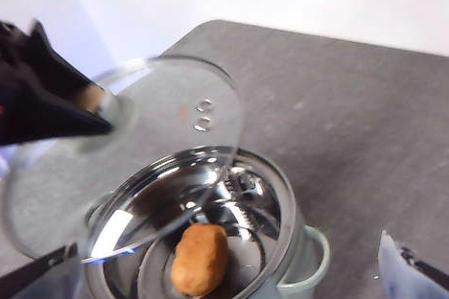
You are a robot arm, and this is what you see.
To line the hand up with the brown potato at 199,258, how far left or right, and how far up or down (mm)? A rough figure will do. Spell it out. Left: thirty-seven millimetres, down: one hundred eighty-six millimetres.
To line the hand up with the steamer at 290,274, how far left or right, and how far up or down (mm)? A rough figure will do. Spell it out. Right: fifty-four millimetres, down: one hundred sixty-seven millimetres.
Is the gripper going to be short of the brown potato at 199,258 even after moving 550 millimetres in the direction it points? Nope.
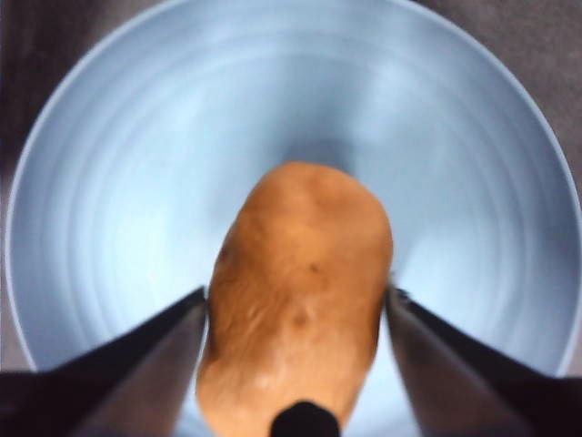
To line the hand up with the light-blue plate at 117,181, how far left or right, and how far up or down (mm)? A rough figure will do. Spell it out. Left: sixty-seven millimetres, up: twenty-nine millimetres.
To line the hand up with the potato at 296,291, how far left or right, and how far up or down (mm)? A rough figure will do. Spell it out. Left: zero millimetres, up: eighteen millimetres.
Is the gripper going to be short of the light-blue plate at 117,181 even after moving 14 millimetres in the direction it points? Yep.
